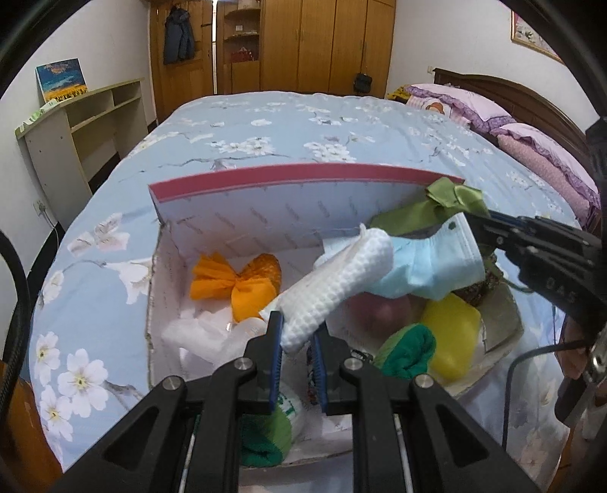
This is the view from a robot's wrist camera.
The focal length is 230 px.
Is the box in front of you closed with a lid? No, the box is open and its contents can be seen.
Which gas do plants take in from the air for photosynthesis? Plants take in carbon dioxide for photosynthesis.
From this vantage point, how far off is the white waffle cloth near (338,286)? 107 millimeters.
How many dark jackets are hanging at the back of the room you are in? There is one dark jacket hanging there.
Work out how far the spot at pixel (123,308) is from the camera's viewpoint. 163 millimeters.
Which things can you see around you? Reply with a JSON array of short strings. ["open box", "white textured cloth", "light blue face mask", "orange cloth", "green cloth", "yellow object", "bed", "floral bedspread", "pillows", "wooden wardrobe", "shelf unit", "hanging dark jacket"]
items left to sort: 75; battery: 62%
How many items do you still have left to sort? I have 75 items left to sort.
